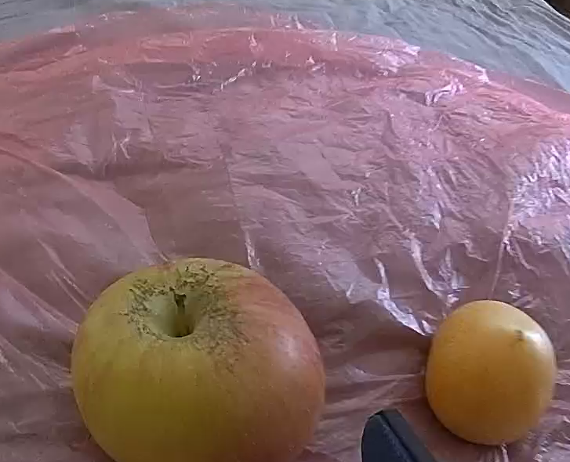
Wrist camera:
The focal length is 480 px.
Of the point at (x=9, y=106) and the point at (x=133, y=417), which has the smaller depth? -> point at (x=133, y=417)
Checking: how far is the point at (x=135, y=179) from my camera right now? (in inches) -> 7.8
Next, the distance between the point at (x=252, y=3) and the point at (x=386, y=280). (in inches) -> 12.1
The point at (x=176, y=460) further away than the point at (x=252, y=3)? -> no
